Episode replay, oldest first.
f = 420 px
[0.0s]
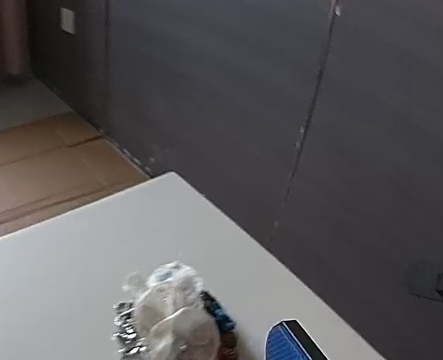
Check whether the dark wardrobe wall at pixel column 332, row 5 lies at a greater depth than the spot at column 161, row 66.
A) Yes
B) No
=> B
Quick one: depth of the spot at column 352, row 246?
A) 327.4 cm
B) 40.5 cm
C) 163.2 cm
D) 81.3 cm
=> D
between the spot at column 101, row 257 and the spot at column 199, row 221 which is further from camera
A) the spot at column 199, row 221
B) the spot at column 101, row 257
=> A
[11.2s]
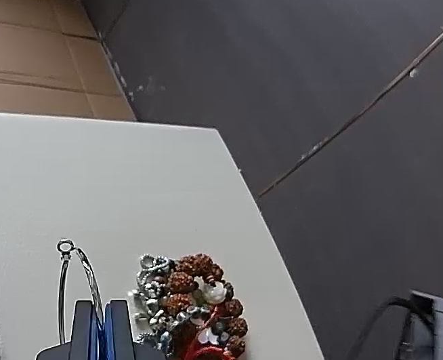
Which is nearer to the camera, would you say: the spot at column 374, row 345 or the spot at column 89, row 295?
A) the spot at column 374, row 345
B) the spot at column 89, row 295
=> B
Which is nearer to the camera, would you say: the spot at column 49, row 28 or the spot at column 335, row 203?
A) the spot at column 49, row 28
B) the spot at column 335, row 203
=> B
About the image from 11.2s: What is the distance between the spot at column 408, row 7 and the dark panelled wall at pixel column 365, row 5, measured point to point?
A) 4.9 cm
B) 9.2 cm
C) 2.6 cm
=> B
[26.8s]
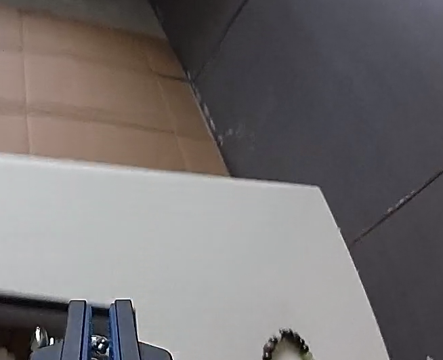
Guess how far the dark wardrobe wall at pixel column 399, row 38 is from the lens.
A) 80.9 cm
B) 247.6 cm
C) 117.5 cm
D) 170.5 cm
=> A
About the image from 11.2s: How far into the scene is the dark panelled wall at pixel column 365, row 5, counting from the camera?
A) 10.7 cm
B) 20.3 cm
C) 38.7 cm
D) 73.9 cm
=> D
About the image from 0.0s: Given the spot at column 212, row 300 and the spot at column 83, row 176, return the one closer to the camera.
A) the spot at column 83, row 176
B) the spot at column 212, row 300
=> B
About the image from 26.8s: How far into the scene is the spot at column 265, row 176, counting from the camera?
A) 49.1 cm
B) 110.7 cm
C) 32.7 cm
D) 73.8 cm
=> B
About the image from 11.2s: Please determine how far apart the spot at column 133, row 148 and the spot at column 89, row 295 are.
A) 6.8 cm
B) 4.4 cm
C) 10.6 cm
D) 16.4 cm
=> D
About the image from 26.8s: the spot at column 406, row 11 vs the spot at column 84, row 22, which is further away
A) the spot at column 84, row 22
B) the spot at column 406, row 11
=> A
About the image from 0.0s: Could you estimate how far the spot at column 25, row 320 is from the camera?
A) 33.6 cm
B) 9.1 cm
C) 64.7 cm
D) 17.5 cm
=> A
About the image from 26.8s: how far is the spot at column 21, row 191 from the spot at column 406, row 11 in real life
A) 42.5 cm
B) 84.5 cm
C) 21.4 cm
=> B
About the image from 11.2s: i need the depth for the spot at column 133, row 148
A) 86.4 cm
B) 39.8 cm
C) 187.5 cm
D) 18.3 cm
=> B
